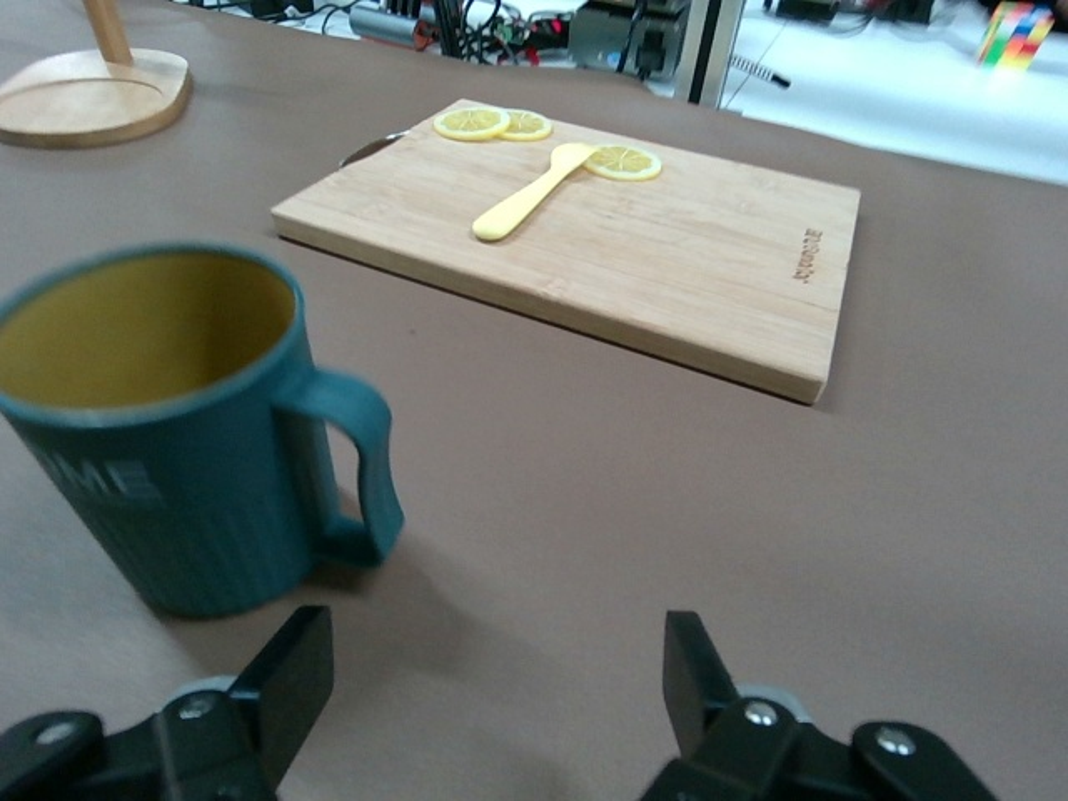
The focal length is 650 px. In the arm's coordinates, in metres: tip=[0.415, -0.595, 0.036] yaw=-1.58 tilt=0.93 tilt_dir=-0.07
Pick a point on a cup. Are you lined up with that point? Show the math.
Cup: pixel (169, 426)
Where the gripper would land if it went straight down: (494, 728)
Gap right in the image ≈ -0.080 m
Gap up in the image ≈ 0.030 m
Image right, in the arm's axes = (cos(yaw), sin(yaw)) = (cos(-1.58), sin(-1.58)) = (-0.009, -1.000)
Image up, in the arm's axes = (-sin(yaw), cos(yaw)) = (1.000, -0.009)
Move = gap right × image right + gap up × image up = -0.080 × (-0.009, -1.000) + 0.030 × (1.000, -0.009) = (0.031, 0.080) m
Goal = tip + move = (0.415, -0.595) + (0.031, 0.080) = (0.446, -0.515) m
Length of the move = √(0.031² + 0.080²) = 0.086 m
Lined up (within 0.02 m)? 0.086 ≥ 0.02, so no
